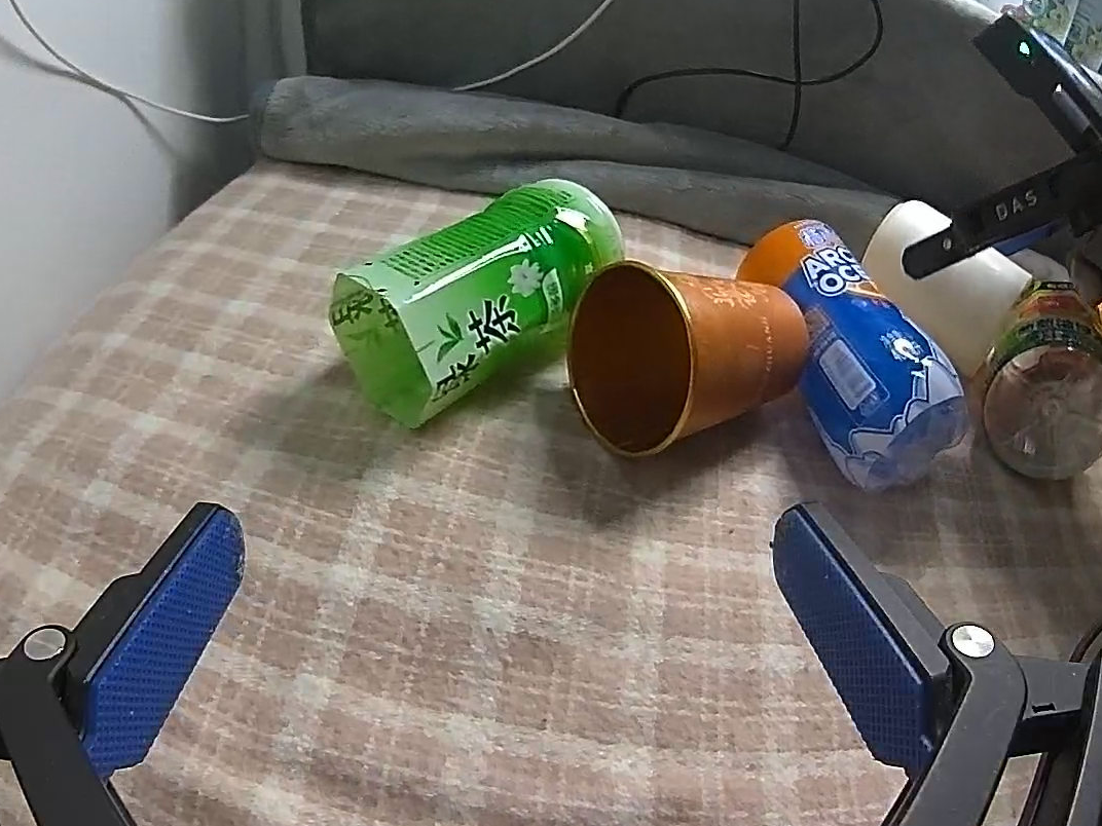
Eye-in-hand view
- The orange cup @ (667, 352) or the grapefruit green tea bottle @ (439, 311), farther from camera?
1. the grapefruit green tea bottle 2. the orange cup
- 2. the orange cup
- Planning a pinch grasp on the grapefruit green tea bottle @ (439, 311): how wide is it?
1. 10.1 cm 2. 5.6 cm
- 2. 5.6 cm
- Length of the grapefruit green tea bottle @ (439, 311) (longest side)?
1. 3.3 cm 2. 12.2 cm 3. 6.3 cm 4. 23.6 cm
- 2. 12.2 cm
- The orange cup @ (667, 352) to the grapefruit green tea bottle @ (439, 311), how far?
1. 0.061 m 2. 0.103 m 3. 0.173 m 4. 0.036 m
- 2. 0.103 m
